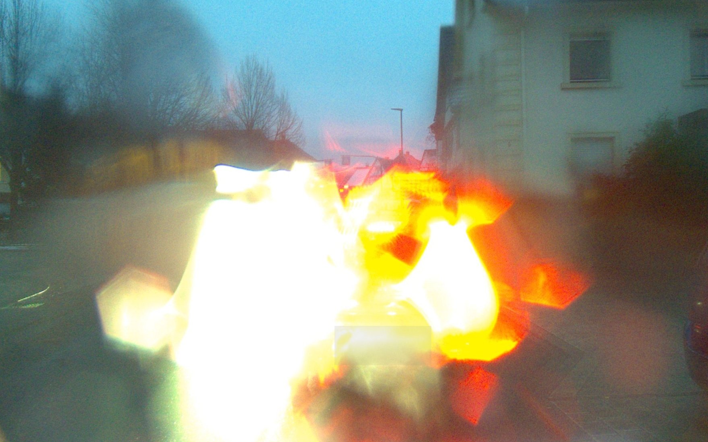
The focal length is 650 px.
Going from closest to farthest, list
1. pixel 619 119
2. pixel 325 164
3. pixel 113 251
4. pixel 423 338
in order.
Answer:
pixel 423 338 < pixel 619 119 < pixel 113 251 < pixel 325 164

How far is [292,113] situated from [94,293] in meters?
37.0

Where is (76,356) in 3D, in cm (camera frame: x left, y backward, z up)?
(294, -693, -137)

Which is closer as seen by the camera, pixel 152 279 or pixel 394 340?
pixel 394 340

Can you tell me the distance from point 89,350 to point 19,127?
7.48m

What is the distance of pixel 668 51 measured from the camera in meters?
16.8

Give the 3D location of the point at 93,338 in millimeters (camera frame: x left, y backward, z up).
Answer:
(3095, -7754, -1325)

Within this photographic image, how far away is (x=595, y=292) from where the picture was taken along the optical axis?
10654 millimetres

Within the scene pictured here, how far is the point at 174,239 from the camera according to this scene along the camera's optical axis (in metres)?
23.4

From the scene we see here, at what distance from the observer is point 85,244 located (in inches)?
858

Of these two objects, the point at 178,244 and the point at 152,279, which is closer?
the point at 152,279

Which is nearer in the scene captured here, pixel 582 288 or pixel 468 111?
pixel 582 288

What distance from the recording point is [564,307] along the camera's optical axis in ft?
30.8

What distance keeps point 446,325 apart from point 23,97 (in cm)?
1111

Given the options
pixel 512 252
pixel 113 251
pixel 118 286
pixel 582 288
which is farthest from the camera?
pixel 113 251

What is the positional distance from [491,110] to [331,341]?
46.1ft

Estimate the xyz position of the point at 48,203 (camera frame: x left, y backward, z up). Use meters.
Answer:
(15.61, -33.31, 0.87)

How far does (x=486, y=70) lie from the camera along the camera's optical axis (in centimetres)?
1864

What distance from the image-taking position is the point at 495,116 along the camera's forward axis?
17.4m

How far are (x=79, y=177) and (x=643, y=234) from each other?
28.2 meters

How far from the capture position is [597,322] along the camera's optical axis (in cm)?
816

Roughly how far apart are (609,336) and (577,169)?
1045 centimetres

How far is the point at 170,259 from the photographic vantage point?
18608 mm
